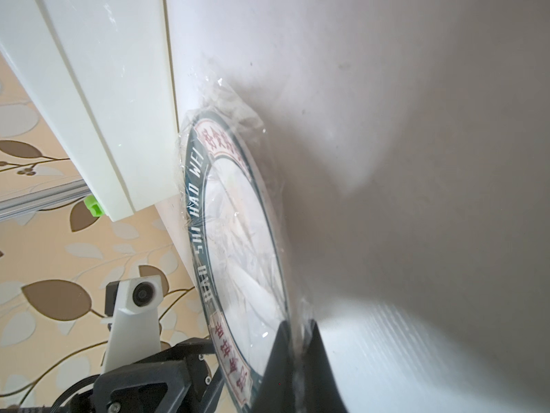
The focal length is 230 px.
- How distant is the spot at (413, 386) from the spot at (145, 147)? Use cm. Roughly is fine. Digits only.
= 24
- please estimate depth for the spot at (145, 147)
Use cm. Roughly is fine. Digits only.
= 21
- Could you check which is nearer to the camera, the spot at (413, 386) or the spot at (83, 50)?
= spot at (413, 386)
- Need to know how much deeper the spot at (42, 204) is than the spot at (292, 142). Use cm. Roughly is fine. Digits only.
= 62
- Camera-to-spot at (535, 240) range? Use cm. Roughly is fine. Digits only.
= 4
- Please estimate how far the spot at (42, 204) lies from the spot at (83, 50). Use cm. Roughly is fine. Digits only.
= 79
- Distance, the spot at (176, 276) to the spot at (535, 240)? Use cm. Roughly is fine. Digits only.
= 83
- Let me know the depth of the spot at (176, 276). Use cm. Roughly is fine. Digits only.
= 77
